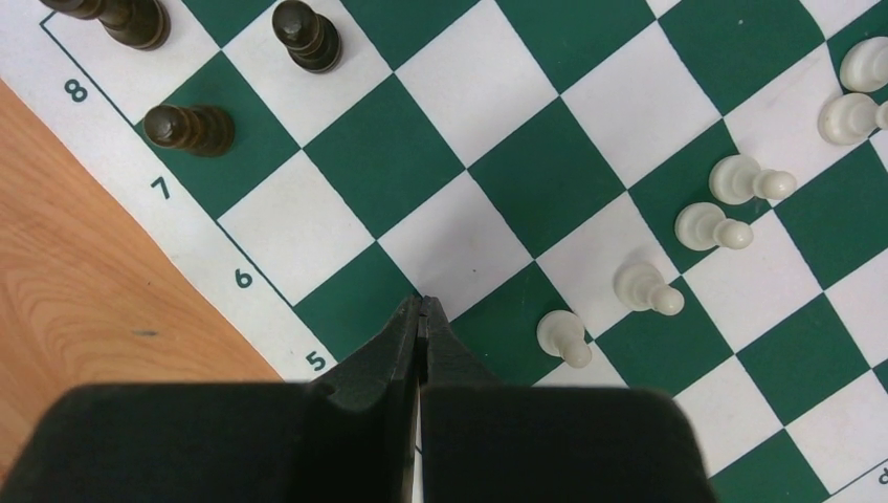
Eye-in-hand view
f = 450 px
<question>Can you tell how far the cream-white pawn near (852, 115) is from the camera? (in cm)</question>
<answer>13.9 cm</answer>
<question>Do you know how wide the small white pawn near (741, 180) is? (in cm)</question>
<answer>1.2 cm</answer>
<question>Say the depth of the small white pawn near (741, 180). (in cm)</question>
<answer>13.9 cm</answer>
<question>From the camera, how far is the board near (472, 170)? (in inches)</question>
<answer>5.6 in</answer>
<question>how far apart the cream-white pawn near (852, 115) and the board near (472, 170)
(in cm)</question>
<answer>11.9 cm</answer>
